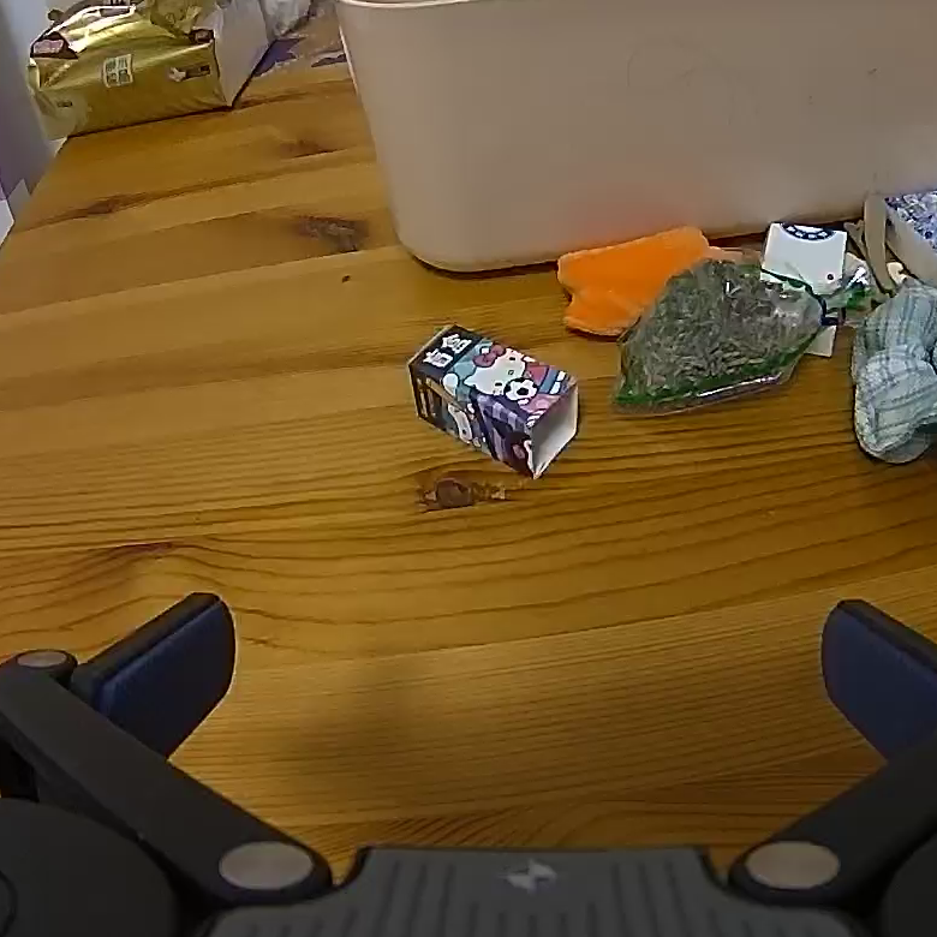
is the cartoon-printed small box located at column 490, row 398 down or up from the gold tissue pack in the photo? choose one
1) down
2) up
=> 1)
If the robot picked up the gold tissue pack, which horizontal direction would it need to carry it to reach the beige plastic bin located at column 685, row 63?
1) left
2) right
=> 2)
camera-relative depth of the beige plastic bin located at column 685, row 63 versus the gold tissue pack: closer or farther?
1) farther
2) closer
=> 2)
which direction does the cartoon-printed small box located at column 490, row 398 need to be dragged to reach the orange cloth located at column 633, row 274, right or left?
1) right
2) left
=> 1)
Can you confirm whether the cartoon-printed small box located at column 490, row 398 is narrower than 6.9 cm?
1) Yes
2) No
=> 1)
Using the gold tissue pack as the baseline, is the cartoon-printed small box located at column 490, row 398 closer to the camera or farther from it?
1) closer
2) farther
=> 1)
